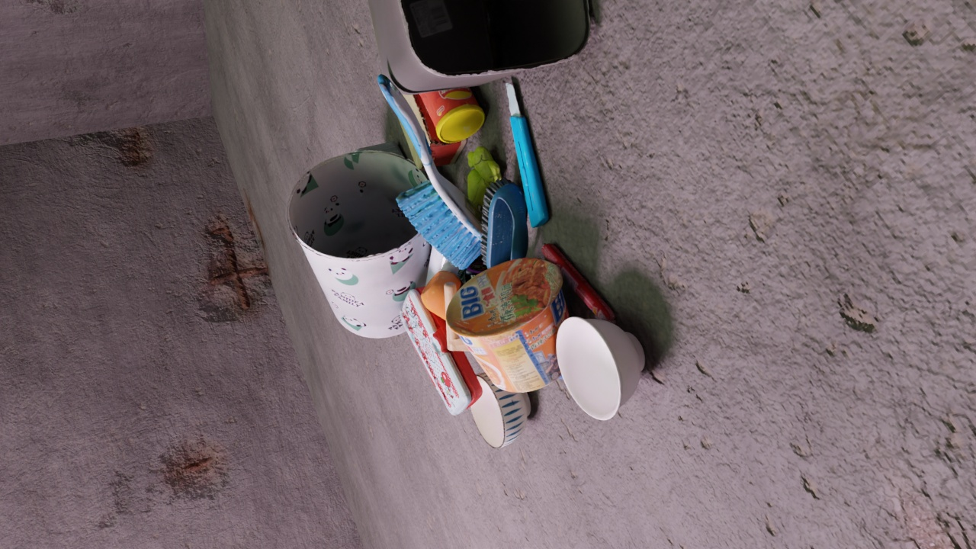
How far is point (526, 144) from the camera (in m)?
0.87
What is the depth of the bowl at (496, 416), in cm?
107.6
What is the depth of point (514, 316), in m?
0.82
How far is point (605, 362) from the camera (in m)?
0.75
